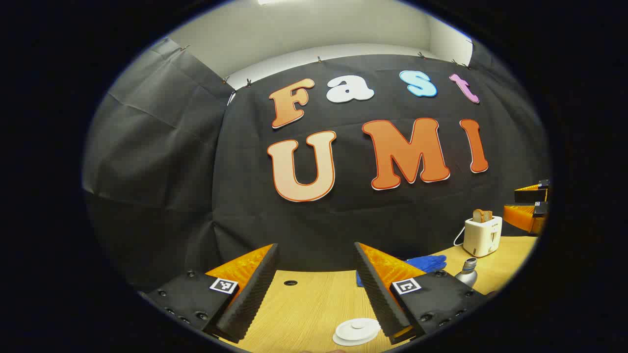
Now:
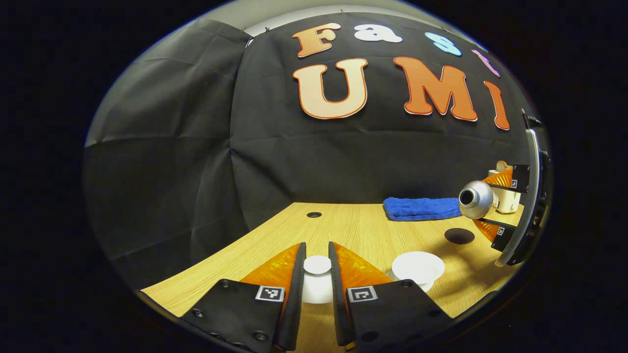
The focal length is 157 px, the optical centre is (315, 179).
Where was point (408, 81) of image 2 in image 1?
[376, 152]
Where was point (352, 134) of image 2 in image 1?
[322, 214]
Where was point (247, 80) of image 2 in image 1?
[226, 153]
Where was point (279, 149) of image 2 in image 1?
[257, 226]
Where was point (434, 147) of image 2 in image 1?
[402, 215]
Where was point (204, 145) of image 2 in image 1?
[188, 216]
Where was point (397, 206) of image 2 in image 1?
hidden
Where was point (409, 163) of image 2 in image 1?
[378, 233]
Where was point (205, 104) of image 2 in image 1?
[187, 174]
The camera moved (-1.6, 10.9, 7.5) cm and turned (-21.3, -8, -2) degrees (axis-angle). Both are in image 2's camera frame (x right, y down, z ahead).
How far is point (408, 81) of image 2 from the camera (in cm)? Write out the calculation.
Match in image 1: (376, 152)
Lens distortion: too large to triangulate
Estimated depth ≈ 38.3 cm
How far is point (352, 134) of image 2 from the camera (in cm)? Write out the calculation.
Match in image 1: (322, 214)
Lens distortion: too large to triangulate
Estimated depth ≈ 51.9 cm
